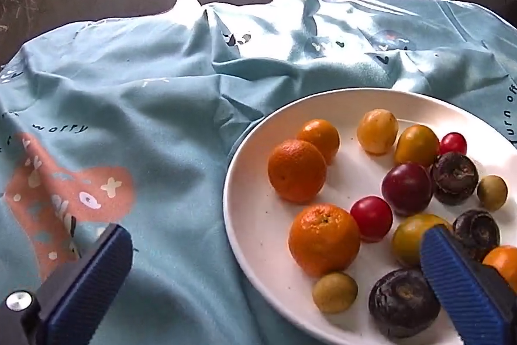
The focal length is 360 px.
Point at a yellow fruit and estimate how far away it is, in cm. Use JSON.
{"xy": [377, 131], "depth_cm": 29.7}
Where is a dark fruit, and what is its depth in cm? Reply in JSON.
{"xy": [403, 303], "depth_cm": 17.8}
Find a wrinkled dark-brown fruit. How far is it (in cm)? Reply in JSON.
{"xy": [474, 229], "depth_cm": 21.6}
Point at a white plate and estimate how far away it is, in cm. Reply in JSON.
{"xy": [257, 218], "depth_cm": 24.7}
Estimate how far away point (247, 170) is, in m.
0.269
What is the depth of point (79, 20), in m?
0.948
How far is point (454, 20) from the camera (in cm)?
53.7
